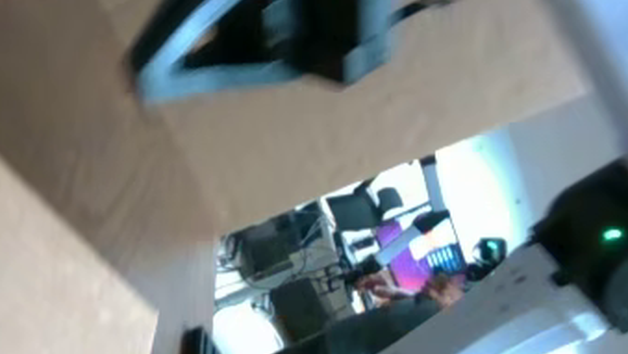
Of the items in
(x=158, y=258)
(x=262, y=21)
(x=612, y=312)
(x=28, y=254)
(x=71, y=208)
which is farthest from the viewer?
(x=158, y=258)

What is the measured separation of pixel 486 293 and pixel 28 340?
340 mm

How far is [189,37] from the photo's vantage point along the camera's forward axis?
0.753 ft

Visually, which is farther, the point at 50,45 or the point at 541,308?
the point at 50,45

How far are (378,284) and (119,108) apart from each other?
1.89 m

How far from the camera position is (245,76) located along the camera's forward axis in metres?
0.26

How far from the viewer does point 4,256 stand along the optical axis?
0.21 metres

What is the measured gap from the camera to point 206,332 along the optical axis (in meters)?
0.74

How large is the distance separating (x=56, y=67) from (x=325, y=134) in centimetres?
45.2

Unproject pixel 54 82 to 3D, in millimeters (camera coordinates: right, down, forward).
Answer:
(-265, -98, 590)

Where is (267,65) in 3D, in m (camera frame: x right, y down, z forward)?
(-0.021, -0.047, 0.260)

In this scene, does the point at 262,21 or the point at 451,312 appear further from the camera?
the point at 451,312

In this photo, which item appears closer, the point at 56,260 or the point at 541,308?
the point at 56,260

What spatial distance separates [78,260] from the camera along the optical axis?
0.25 meters

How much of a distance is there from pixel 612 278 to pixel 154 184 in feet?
1.79

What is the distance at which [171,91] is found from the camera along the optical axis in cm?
23.3

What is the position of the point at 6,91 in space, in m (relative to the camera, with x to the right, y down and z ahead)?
(-0.262, -0.074, 0.485)

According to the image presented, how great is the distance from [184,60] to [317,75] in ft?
0.21

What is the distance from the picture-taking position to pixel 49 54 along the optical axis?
0.60m

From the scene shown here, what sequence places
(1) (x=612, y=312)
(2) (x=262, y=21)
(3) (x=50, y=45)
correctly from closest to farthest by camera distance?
(2) (x=262, y=21)
(1) (x=612, y=312)
(3) (x=50, y=45)

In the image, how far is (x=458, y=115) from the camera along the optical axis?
0.97 m

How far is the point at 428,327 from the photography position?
0.46m

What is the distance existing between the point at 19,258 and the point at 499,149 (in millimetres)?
3593
